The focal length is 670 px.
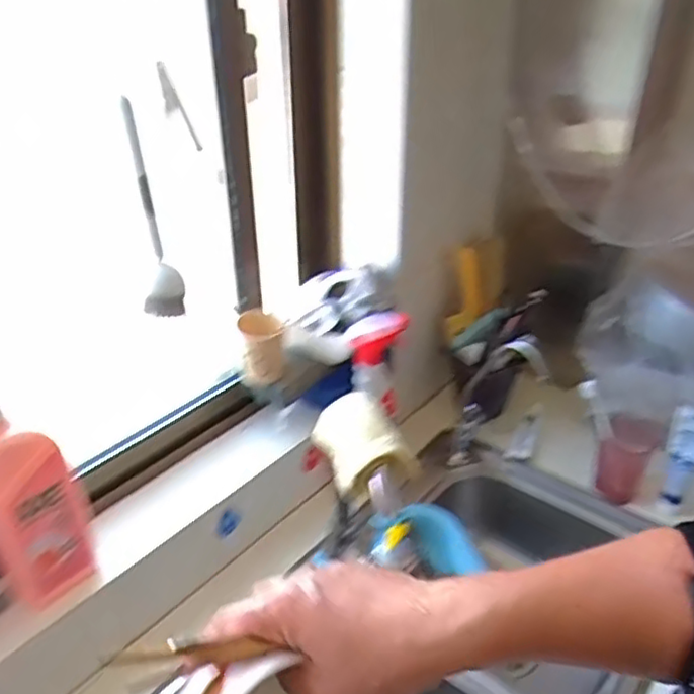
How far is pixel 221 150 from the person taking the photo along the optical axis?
816 mm

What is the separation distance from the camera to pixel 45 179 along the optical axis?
804mm

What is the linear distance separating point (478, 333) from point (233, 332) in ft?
1.282

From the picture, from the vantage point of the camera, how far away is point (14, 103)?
76.4 cm

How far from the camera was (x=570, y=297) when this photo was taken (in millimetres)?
1483

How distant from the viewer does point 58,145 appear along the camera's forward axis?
2.613 ft

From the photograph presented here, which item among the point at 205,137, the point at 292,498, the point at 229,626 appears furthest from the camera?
the point at 292,498

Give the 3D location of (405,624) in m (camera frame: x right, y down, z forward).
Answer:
(0.030, 0.145, 0.349)

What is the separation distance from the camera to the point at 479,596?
35.4 centimetres

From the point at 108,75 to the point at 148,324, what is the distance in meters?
0.308

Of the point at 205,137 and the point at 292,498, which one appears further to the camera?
the point at 292,498

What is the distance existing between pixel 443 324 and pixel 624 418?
0.327m

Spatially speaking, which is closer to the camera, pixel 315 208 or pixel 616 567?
pixel 616 567

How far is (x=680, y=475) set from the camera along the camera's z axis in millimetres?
940

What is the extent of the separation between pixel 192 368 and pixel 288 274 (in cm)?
23.2

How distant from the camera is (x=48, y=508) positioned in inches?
26.81

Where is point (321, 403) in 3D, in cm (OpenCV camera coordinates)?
(-3.9, 8.4, 100.0)

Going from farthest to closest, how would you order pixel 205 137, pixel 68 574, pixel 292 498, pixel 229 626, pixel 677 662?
pixel 292 498
pixel 205 137
pixel 68 574
pixel 229 626
pixel 677 662

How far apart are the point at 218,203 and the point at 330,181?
0.228 meters

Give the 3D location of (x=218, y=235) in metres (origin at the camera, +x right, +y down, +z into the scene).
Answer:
(-0.166, -0.144, 0.858)

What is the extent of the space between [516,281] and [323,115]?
2.376 feet

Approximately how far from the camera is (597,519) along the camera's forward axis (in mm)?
981

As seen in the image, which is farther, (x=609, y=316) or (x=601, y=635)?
(x=609, y=316)
